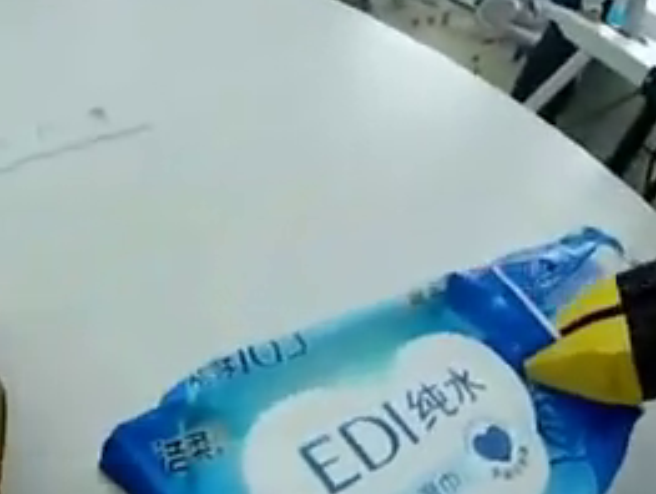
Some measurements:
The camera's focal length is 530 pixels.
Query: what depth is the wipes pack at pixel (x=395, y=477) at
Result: ~0.139 meters
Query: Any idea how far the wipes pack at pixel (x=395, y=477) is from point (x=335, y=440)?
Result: ~0.021 meters
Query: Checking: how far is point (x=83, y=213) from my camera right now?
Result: ~0.292 meters
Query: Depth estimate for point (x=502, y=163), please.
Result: ~0.473 meters
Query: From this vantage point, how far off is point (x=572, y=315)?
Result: ~0.191 meters
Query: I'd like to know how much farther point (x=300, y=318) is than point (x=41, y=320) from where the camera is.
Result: ~0.041 meters
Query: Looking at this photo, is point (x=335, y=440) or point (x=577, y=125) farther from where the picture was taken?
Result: point (x=577, y=125)
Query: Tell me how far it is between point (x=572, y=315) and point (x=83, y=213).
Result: ~0.266 meters
